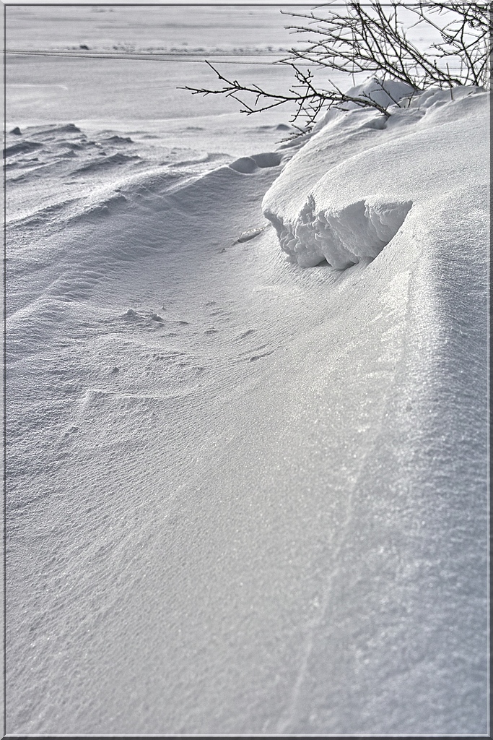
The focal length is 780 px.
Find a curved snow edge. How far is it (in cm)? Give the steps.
Position in the image: (339, 233)
Edge pixels: (280, 241), (403, 220)
Size in pixels = √((403 − 280)² + (241 − 220)²) = 125 px
True size ≈ 60.0 cm
Depth = focal length × true size ÷ size in pixels = 780 × 60.0 ÷ 125 = 374.4 cm
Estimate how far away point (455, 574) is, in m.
2.062
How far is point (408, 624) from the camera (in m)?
2.014
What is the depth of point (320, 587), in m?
2.118
